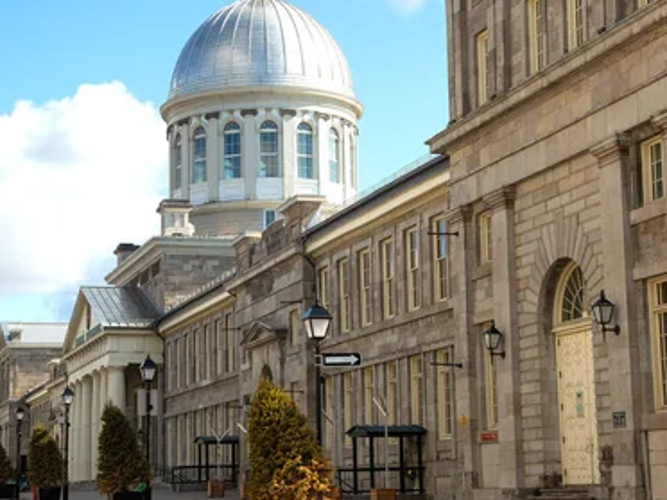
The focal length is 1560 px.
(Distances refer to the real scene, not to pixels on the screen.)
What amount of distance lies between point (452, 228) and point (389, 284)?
36.2 ft

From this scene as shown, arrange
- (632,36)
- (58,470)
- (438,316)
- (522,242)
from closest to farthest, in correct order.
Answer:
(632,36)
(522,242)
(438,316)
(58,470)

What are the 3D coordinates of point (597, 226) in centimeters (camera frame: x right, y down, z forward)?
(474, -42, 2790)

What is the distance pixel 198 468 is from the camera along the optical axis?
206 ft

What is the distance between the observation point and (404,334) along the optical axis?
1713 inches

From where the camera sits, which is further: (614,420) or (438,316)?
(438,316)

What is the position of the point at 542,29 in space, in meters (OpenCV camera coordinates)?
(4.17, -4.40, 30.99)

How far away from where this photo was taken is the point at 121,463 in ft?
120

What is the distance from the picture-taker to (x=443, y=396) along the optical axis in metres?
40.6

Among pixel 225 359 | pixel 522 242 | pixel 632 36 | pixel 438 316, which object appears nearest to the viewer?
pixel 632 36

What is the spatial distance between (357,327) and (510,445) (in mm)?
16760

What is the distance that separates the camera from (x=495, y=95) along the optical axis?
32.1 meters

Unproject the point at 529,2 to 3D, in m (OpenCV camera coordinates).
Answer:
(4.00, -5.04, 31.60)

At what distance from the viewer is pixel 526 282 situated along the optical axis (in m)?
31.1

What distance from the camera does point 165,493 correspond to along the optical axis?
59.8 m

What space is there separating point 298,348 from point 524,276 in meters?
21.1

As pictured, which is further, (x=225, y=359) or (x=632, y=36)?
(x=225, y=359)

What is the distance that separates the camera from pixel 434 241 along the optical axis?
41.9 m

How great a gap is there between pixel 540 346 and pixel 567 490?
2.88 m

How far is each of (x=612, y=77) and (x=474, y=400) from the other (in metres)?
9.16

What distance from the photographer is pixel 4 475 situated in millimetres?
66232

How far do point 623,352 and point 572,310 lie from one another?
3427 millimetres

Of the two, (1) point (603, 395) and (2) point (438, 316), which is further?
(2) point (438, 316)
